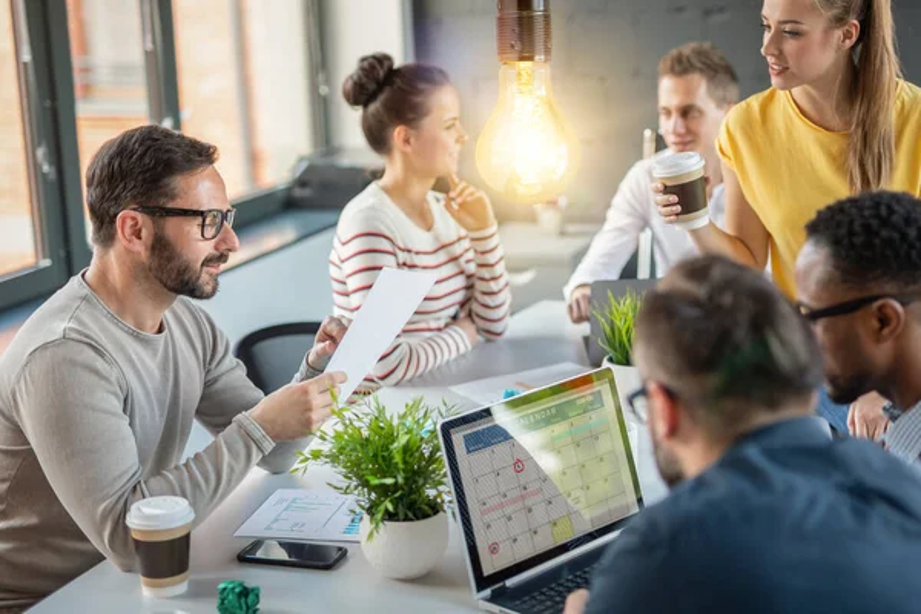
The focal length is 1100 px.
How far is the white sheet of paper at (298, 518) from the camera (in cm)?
176.0
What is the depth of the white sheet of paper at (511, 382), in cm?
242.4
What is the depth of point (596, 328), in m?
2.59
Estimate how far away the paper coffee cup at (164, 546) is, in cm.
151.7
